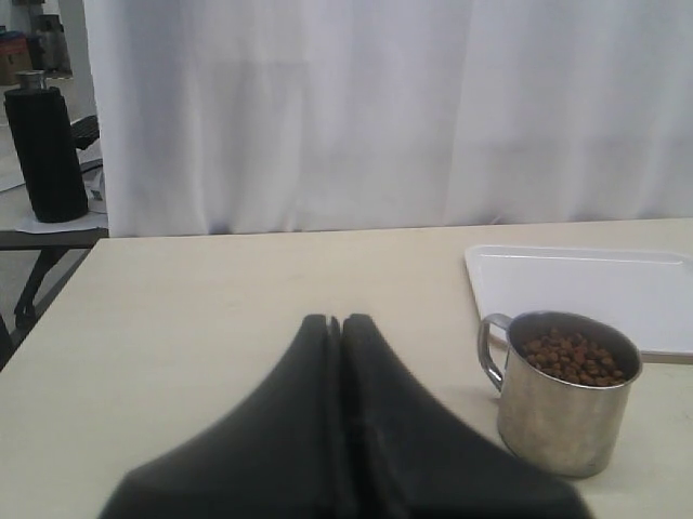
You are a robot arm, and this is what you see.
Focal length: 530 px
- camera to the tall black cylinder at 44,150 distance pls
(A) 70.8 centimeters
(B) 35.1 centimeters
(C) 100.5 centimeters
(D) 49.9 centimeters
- (A)
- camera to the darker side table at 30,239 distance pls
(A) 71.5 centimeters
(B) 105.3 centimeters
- (A)
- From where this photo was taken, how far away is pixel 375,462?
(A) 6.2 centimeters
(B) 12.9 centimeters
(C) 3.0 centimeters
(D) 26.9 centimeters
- (A)
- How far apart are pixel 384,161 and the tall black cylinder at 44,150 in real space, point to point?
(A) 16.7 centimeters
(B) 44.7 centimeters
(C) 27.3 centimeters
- (B)
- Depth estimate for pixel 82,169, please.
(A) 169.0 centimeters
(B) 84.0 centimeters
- (B)
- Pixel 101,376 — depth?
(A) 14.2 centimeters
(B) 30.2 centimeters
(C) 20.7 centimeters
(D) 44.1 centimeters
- (D)
